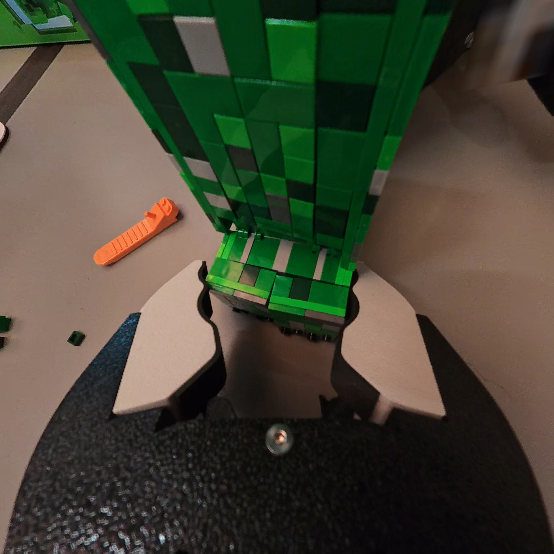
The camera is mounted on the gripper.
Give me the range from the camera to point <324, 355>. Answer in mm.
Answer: 137 mm.
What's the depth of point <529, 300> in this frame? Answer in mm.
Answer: 132 mm.
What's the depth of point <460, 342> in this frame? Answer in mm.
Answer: 129 mm.
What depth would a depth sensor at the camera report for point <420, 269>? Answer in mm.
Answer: 147 mm.
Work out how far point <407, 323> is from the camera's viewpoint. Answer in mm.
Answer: 84 mm.
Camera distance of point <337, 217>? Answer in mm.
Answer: 76 mm.
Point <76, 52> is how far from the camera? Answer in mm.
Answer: 306 mm.
